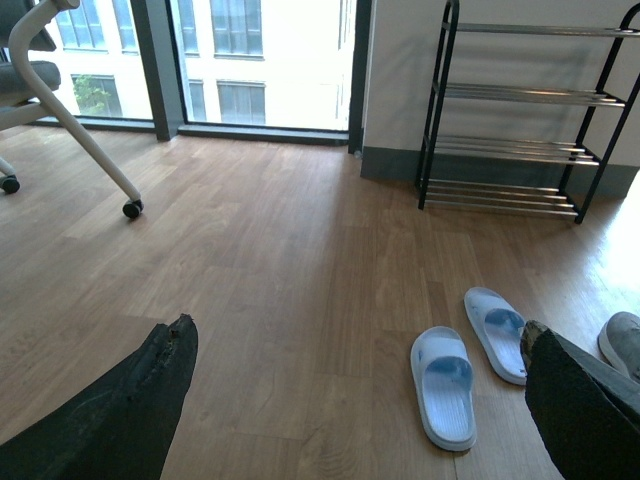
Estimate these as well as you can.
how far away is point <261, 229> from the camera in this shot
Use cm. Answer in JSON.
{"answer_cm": 113.7}
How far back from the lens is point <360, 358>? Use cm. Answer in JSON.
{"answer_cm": 74.0}
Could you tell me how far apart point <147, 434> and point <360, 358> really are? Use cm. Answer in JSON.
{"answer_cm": 69.3}
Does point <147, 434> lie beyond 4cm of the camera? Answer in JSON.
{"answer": true}
